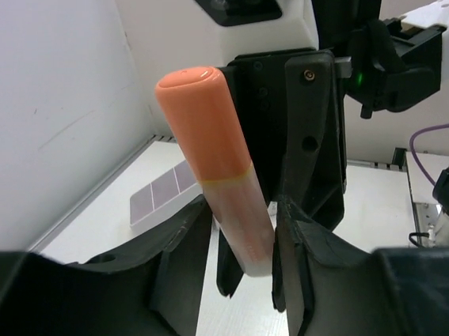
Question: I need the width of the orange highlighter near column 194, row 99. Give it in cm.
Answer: 2.2cm.

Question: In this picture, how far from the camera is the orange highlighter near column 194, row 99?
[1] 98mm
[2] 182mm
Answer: [1]

